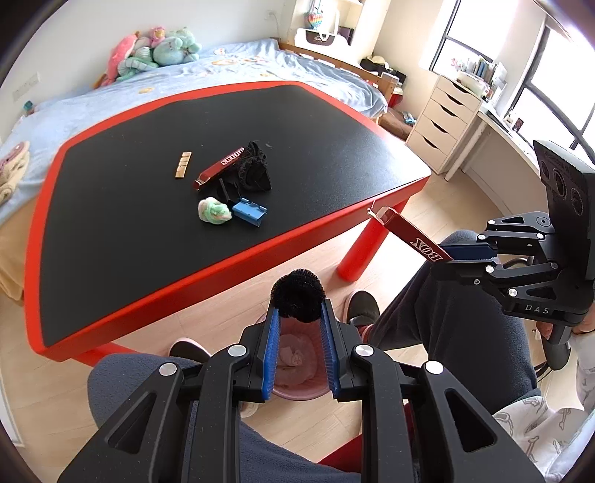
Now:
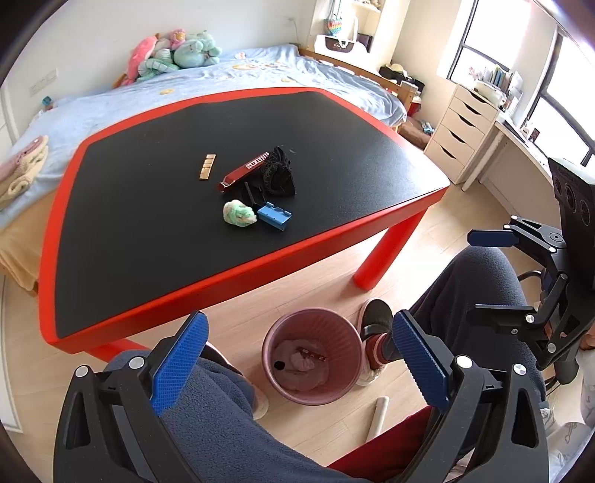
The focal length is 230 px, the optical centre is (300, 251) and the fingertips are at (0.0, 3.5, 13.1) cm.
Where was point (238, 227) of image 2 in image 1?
[213, 225]
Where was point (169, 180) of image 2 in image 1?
[145, 180]
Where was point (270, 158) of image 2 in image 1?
[245, 153]
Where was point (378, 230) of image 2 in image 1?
[358, 222]
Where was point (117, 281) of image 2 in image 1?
[100, 285]
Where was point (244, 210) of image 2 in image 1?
[219, 207]
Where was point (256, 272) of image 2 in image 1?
[233, 269]
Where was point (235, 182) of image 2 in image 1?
[210, 180]
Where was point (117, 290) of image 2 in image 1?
[100, 293]
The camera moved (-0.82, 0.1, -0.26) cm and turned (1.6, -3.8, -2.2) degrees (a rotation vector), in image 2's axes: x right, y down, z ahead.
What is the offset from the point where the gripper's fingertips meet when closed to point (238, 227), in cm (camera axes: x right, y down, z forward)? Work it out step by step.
Same point in image 1: (213, 225)
Lens distortion: small
With the camera's turn undone = (213, 225) rotated by (-1.6, 3.8, 2.2) degrees = (231, 229)
Parallax in x = 231 - 238 = -7 px, too small to triangulate
Estimated depth ≈ 23.9 cm
Right of the camera ≈ -6.7 cm
Down from the camera ≈ -2.6 cm
Offset = (right, down, depth) - fingertips = (-6.7, -2.6, 23.9) - (0.0, 3.5, 13.1) = (-6.7, -6.1, 10.8) cm
If I closed now, would that point be between the fingertips? no
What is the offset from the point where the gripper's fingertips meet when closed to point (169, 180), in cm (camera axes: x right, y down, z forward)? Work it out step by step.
Same point in image 1: (145, 180)
Lens distortion: too large to triangulate
Estimated depth ≈ 26.7 cm
Right of the camera ≈ -18.1 cm
Down from the camera ≈ -9.8 cm
Offset = (right, down, depth) - fingertips = (-18.1, -9.8, 26.7) - (0.0, 3.5, 13.1) = (-18.1, -13.3, 13.6) cm
If I closed now, would that point be between the fingertips? no
